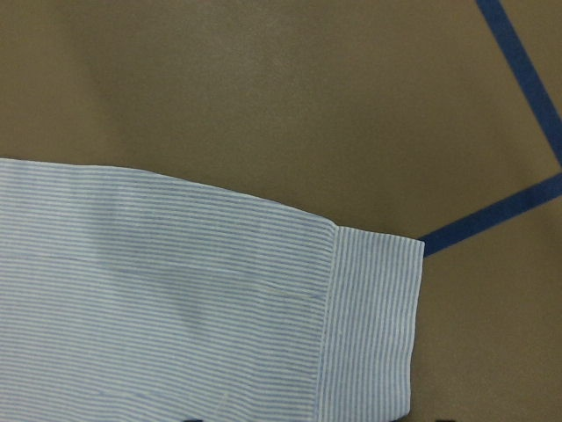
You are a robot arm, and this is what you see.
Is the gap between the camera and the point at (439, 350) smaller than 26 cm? Yep.
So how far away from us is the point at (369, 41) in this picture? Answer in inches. 8.0 in.
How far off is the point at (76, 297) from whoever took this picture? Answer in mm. 212 mm.
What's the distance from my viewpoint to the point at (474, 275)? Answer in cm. 19.7 cm.
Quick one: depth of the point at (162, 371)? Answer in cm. 20.3 cm.
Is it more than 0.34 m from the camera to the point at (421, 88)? Nope.
